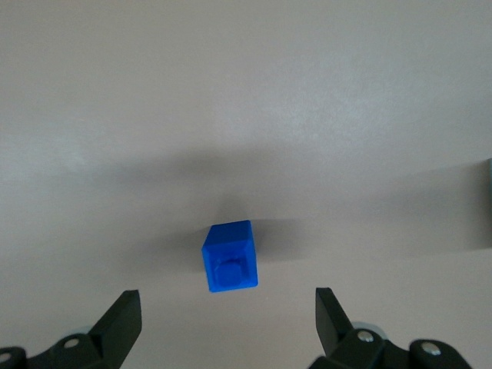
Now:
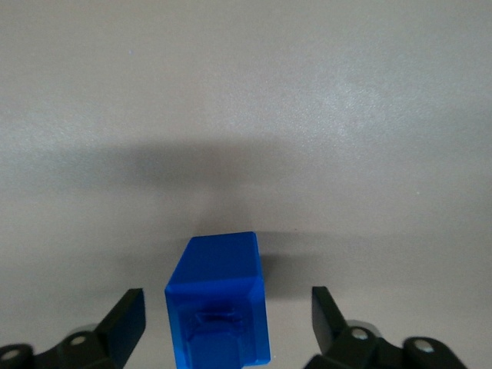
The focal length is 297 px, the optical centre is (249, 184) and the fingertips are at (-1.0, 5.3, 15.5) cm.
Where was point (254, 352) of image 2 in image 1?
[248, 277]
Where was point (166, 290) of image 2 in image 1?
[201, 247]
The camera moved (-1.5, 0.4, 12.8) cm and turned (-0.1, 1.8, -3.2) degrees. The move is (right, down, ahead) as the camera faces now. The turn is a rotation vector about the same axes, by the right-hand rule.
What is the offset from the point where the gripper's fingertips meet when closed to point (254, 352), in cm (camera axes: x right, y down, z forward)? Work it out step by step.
Same point in image 1: (248, 277)
Lens distortion: small
Corrected for the turn = (248, 277) rotated by (0.1, -1.8, 3.2) degrees = (233, 276)
Disparity in y = 276 - 352 = -76 px
Pixels from centre = 276 - 184 = 92 px
Depth = (focal length * move down - pixels from centre * move ahead) / disparity = (297 * 0.4 - 92 * 12.8) / (-76) = (118.8 - 1177.6) / (-76) = -1058.8 / (-76) = 13.9 cm
Right of the camera = (x - centre x) * depth / focal length = (254 - 249) * 13.9 / 297 = 0.2 cm
Down from the camera = (y - centre y) * depth / focal length = (352 - 184) * 13.9 / 297 = 7.9 cm
From the fingertips = (right, down, depth) - fingertips = (0.2, 7.9, 13.9) - (-1.0, 5.3, 15.5) = (1.2, 2.6, -1.6) cm
Between the fingers? no
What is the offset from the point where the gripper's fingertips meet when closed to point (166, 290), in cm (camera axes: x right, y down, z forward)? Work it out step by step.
Same point in image 1: (201, 247)
Lens distortion: small
Corrected for the turn = (201, 247) rotated by (0.1, -1.8, 3.2) degrees = (188, 244)
Disparity in y = 244 - 290 = -46 px
Pixels from centre = 244 - 184 = 60 px
Depth = (focal length * move down - pixels from centre * move ahead) / disparity = (297 * 0.4 - 60 * 12.8) / (-46) = (118.8 - 768) / (-46) = -649.2 / (-46) = 14.1 cm
Right of the camera = (x - centre x) * depth / focal length = (166 - 249) * 14.1 / 297 = -3.9 cm
Down from the camera = (y - centre y) * depth / focal length = (290 - 184) * 14.1 / 297 = 5.0 cm
From the fingertips = (right, down, depth) - fingertips = (-3.9, 5.0, 14.1) - (-1.0, 5.3, 15.5) = (-2.9, -0.3, -1.4) cm
Between the fingers? maybe
